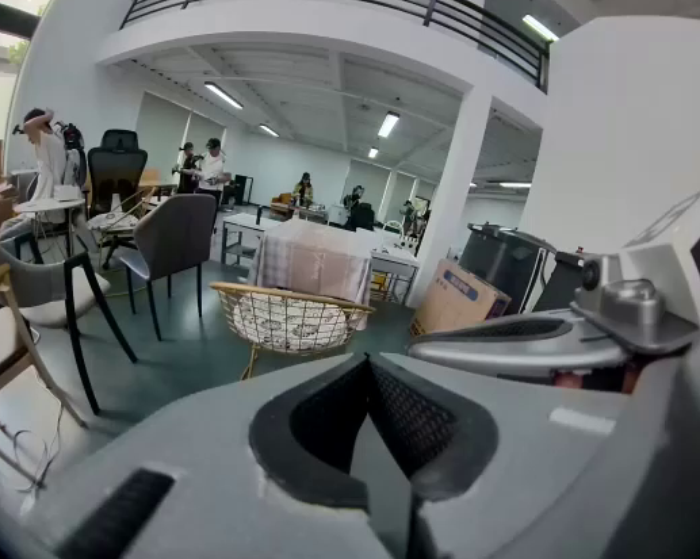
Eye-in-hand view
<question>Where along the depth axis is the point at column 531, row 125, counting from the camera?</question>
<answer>135 centimeters</answer>
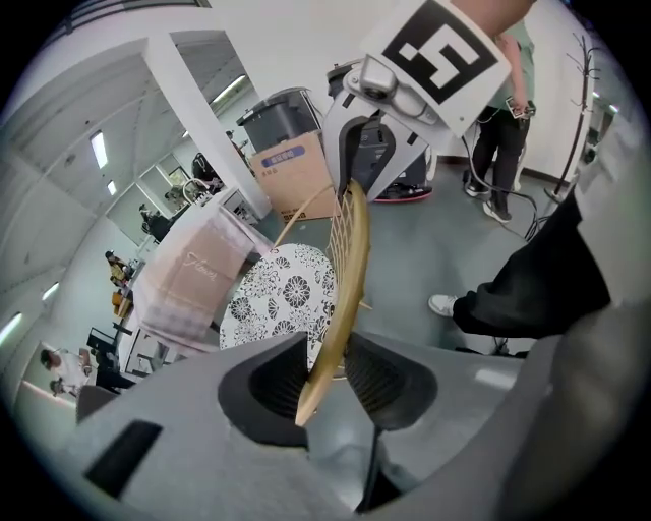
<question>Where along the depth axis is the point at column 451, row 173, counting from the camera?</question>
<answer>120 centimeters</answer>
